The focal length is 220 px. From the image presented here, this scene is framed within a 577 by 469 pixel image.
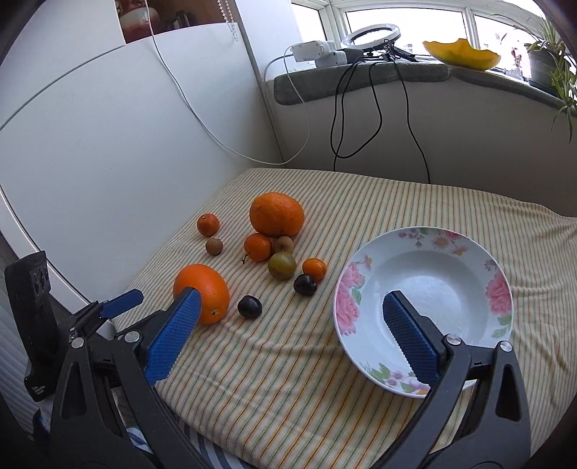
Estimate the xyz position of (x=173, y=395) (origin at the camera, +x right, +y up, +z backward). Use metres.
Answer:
(-0.123, -0.178, -0.161)

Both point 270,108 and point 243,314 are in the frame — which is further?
point 270,108

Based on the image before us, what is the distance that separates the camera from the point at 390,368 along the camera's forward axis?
0.425ft

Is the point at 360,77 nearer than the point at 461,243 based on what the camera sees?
No

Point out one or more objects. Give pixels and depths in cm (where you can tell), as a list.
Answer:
- window ledge (361, 78)
- floral bowl (426, 284): 19.1 cm

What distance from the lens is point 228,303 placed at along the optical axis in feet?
0.742

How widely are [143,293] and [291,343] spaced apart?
0.260 meters

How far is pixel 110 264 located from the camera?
29.6 cm

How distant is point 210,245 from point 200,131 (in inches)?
10.10

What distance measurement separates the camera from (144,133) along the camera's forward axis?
1.013 feet

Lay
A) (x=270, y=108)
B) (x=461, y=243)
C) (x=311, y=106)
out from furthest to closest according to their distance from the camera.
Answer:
(x=270, y=108) > (x=311, y=106) > (x=461, y=243)

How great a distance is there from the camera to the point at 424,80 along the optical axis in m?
0.295

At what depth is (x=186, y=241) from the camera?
0.367m

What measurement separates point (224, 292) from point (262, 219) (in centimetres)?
10.1

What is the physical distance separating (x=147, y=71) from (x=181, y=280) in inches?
14.86

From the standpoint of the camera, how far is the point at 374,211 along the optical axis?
0.299 meters

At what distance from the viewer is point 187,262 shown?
0.321 meters

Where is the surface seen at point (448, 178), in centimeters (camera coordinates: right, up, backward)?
(35.8, 11.1, -40.1)
